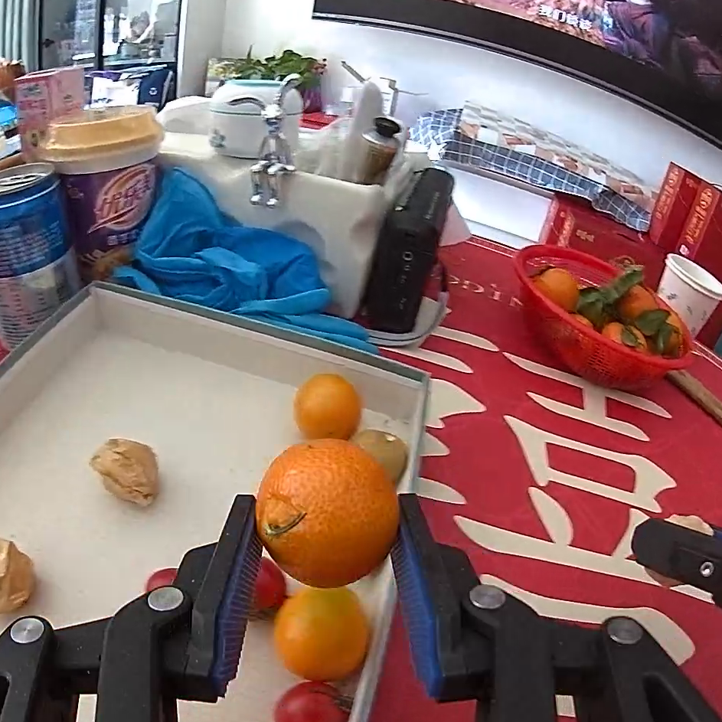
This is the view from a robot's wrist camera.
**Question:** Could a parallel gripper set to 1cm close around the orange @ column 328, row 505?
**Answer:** nope

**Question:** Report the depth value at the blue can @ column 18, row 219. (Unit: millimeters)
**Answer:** Depth: 201mm.

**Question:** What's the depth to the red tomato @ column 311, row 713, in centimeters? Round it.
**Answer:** Roughly 12cm.

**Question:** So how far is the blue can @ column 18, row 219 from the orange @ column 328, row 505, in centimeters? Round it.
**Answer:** Somewhere around 23cm.

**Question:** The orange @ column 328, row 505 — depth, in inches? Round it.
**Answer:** About 4in from the camera.

